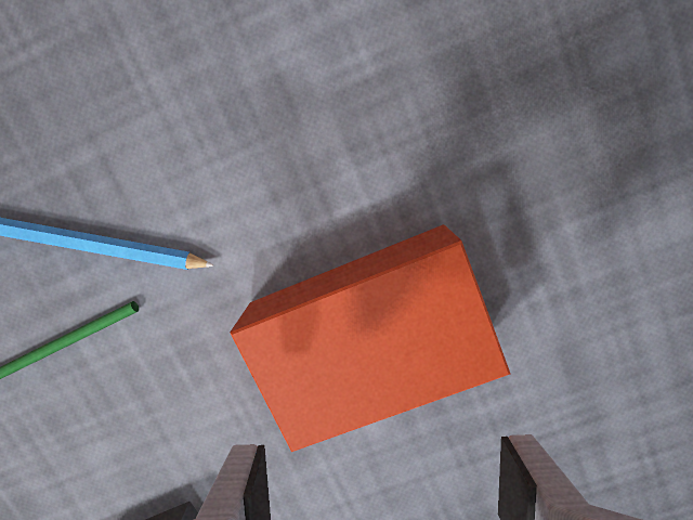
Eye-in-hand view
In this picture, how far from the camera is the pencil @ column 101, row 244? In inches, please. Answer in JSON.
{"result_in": 7.0}
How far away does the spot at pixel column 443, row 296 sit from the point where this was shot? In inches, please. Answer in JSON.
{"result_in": 6.0}
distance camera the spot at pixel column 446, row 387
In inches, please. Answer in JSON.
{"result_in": 6.3}
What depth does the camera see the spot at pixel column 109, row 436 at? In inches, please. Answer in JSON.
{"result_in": 8.1}
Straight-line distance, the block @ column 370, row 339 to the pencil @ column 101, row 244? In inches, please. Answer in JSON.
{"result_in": 4.4}
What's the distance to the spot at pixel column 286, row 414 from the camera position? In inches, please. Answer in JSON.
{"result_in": 6.5}
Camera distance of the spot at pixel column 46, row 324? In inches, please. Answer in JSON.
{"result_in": 7.6}
